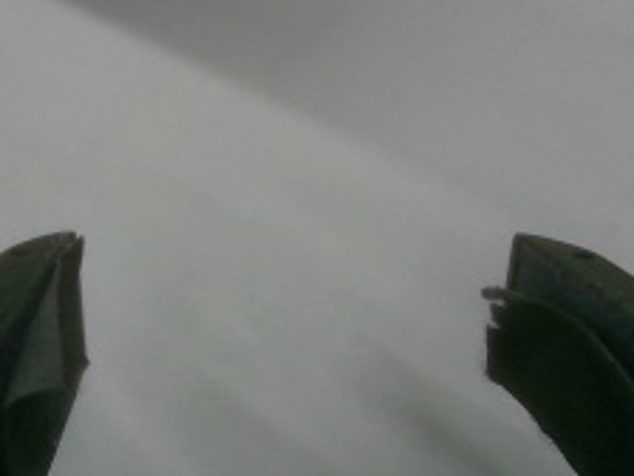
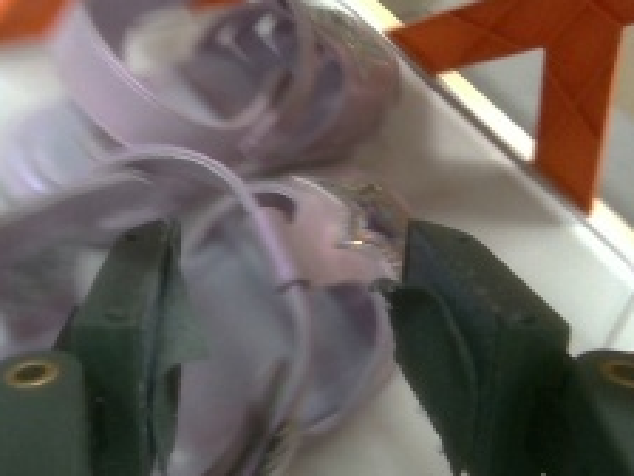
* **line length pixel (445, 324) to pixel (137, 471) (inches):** 1.8
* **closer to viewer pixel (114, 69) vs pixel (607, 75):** pixel (114, 69)
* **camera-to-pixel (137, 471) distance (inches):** 2.8
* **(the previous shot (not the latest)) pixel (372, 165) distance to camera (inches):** 6.4
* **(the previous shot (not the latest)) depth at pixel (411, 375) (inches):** 5.2
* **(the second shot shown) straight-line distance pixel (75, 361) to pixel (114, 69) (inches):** 3.9
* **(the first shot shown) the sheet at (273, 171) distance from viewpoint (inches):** 6.2
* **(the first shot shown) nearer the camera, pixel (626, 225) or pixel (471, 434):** pixel (471, 434)
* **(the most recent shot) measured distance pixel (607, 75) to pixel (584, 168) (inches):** 1.8
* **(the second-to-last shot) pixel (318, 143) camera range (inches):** 6.5
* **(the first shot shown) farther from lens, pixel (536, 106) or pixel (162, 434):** pixel (536, 106)
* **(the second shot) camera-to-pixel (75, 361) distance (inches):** 2.6
